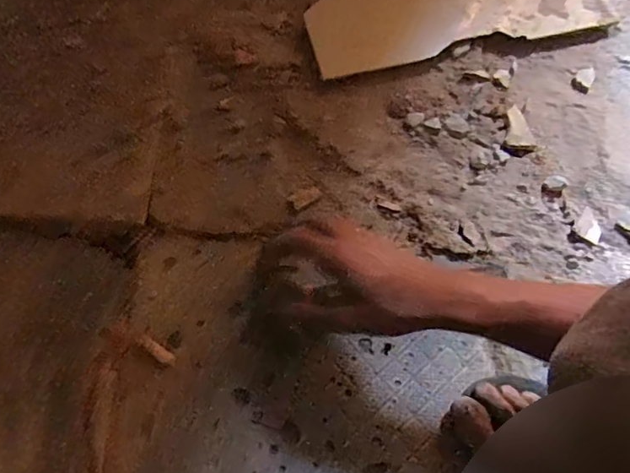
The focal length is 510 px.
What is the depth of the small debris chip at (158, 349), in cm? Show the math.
Endpoints: (138, 338), (173, 363)
Physical span ≈ 4.7 cm
Span in pixels = √((173 - 138)² + (363 - 338)²) = 43 px
Distance from the camera = focal length · physical span / span in pixels = 510 · 4.7 / 43 = 55.7 cm
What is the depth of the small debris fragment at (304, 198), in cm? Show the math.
Endpoints: (290, 206), (318, 188)
Physical span ≈ 3.8 cm
Span in pixels = √((318 - 290)² + (206 - 188)²) = 33 px
Distance from the camera = focal length · physical span / span in pixels = 510 · 3.8 / 33 = 58.7 cm
